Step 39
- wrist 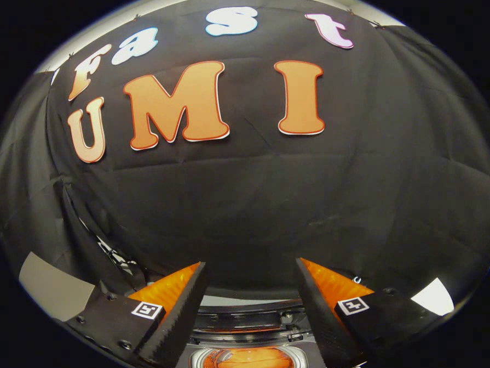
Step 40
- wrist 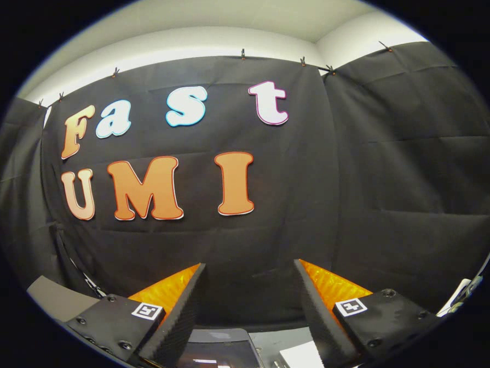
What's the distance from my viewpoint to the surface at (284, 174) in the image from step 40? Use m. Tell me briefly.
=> That's 0.863 m.
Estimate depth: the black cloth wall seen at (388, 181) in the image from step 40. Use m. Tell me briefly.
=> Close to 0.647 m.
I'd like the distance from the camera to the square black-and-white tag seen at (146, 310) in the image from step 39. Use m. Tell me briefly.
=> Maybe 0.057 m.
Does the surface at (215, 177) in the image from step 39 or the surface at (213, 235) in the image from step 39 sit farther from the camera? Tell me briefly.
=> That's the surface at (213, 235) in the image from step 39.
